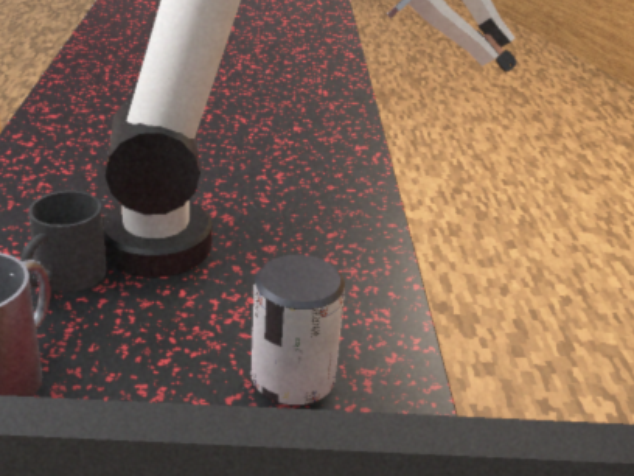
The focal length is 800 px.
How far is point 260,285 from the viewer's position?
0.644 m

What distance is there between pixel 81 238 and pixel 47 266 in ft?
0.159

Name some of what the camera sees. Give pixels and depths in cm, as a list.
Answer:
- can (296,329): 63.7 cm

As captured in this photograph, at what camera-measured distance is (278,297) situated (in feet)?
2.068

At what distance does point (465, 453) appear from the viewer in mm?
300

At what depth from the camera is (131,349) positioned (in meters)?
0.729

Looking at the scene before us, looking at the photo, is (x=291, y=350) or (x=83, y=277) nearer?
(x=291, y=350)

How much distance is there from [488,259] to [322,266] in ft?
6.077

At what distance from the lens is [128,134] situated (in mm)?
753

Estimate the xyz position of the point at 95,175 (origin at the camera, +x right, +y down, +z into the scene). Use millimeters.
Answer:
(-284, -80, 1005)

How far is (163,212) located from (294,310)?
0.755 feet

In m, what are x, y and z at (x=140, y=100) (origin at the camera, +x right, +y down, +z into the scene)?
(-0.170, -0.133, 0.757)

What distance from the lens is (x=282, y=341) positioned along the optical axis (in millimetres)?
646

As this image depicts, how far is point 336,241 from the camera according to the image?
911 mm

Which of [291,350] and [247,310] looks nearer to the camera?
[291,350]

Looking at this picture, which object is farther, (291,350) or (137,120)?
(137,120)

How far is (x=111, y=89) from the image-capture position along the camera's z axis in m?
1.246

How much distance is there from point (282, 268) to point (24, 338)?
0.714 ft
